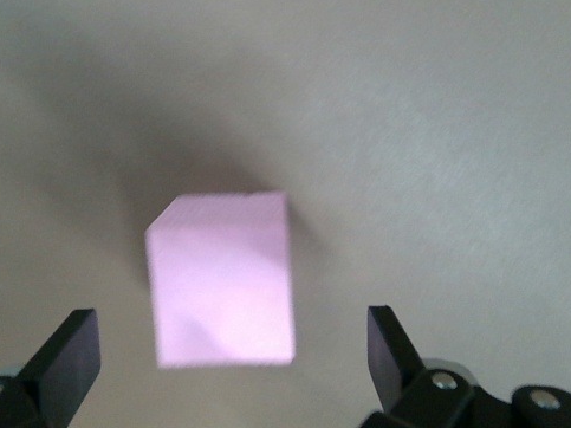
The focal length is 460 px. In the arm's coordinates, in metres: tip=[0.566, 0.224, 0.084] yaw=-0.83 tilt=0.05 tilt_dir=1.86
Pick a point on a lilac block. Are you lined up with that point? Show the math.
Lilac block: at (218, 247)
Spot straight below the gripper: (242, 276)
Gap right in the image ≈ -0.010 m
Gap up in the image ≈ 0.012 m
Image right, in the arm's axes = (cos(yaw), sin(yaw)) = (cos(-0.83), sin(-0.83)) = (0.675, -0.738)
Image up, in the arm's axes = (-sin(yaw), cos(yaw)) = (0.738, 0.675)
Move = gap right × image right + gap up × image up = -0.010 × (0.675, -0.738) + 0.012 × (0.738, 0.675) = (0.002, 0.015) m
New position = tip + move = (0.566, 0.224) + (0.002, 0.015) = (0.568, 0.239) m
Distance to move = √(0.002² + 0.015²) = 0.015 m
Lined up (within 0.02 m)? 0.015 < 0.02, so yes
